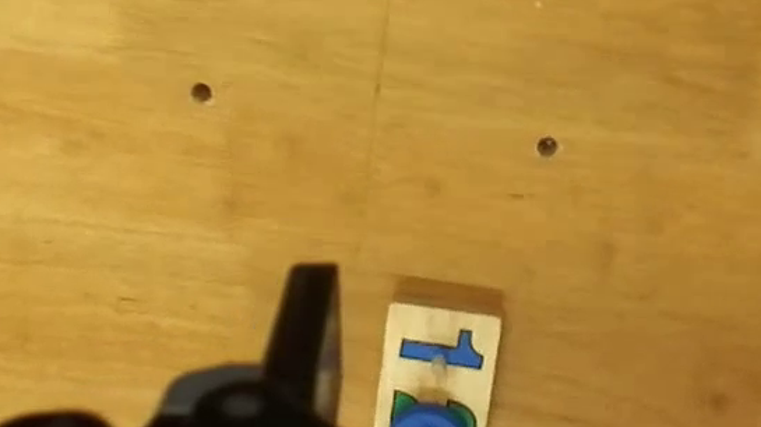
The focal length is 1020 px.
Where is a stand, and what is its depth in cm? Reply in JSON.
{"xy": [395, 352], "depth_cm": 47.4}
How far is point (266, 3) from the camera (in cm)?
44.6
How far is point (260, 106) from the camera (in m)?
0.459
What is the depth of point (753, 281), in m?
0.460
